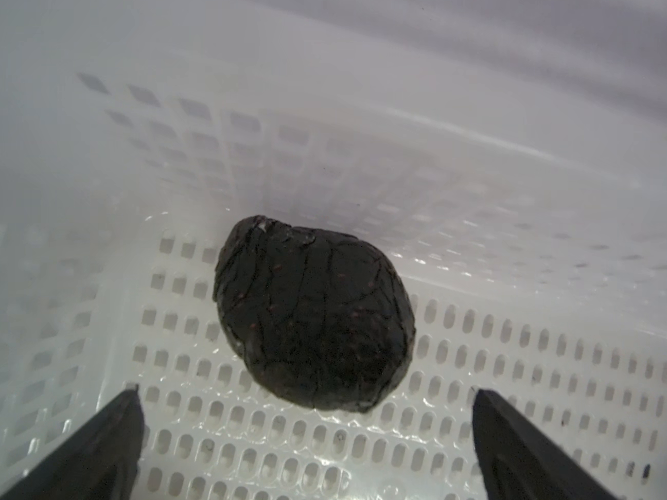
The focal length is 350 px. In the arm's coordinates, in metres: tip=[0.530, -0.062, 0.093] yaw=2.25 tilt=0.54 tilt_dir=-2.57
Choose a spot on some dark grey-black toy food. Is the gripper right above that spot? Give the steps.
Dark grey-black toy food: at (315, 312)
Going straight down, the gripper lands at: (306, 395)
Gap right in the picture ≈ 0.002 m
Gap up in the picture ≈ 0.024 m
Picture right, in the arm's axes = (cos(yaw), sin(yaw)) = (cos(2.25), sin(2.25)) = (-0.628, 0.778)
Picture up, in the arm's axes = (-sin(yaw), cos(yaw)) = (-0.778, -0.628)
Move = gap right * picture right + gap up * picture up = 0.002 * (-0.628, 0.778) + 0.024 * (-0.778, -0.628) = (-0.020, -0.014) m
Goal = tip + move = (0.530, -0.062) + (-0.020, -0.014) = (0.510, -0.076) m
Length of the move = sqrt((-0.020)^2 + (-0.014)^2) = 0.024 m
Lined up (within 0.02 m)? 0.024 >= 0.02, so no
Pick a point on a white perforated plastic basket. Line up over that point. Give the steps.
White perforated plastic basket: at (662, 250)
Going straight down, the gripper lands at: (306, 395)
Gap right in the picture ≈ 0.087 m
Gap up in the picture ≈ 0.041 m
Picture right, in the arm's axes = (cos(yaw), sin(yaw)) = (cos(2.25), sin(2.25)) = (-0.628, 0.778)
Picture up, in the arm's axes = (-sin(yaw), cos(yaw)) = (-0.778, -0.628)
Move = gap right * picture right + gap up * picture up = 0.087 * (-0.628, 0.778) + 0.041 * (-0.778, -0.628) = (-0.087, 0.042) m
Goal = tip + move = (0.530, -0.062) + (-0.087, 0.042) = (0.443, -0.020) m
Length of the move = sqrt((-0.087)^2 + 0.042^2) = 0.097 m
Already lined up (within 0.02 m)? 0.097 >= 0.02, so no
